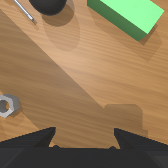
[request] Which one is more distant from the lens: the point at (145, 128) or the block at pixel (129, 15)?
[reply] The point at (145, 128).
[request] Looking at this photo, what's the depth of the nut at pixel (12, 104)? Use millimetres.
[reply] 176 millimetres.
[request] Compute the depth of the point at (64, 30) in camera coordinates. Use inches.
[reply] 7.4 inches.
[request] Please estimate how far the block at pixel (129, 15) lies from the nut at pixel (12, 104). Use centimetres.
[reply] 21.6 centimetres.
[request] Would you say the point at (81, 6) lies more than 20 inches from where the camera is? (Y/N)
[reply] N.
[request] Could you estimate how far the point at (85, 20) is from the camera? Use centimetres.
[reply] 18.8 centimetres.
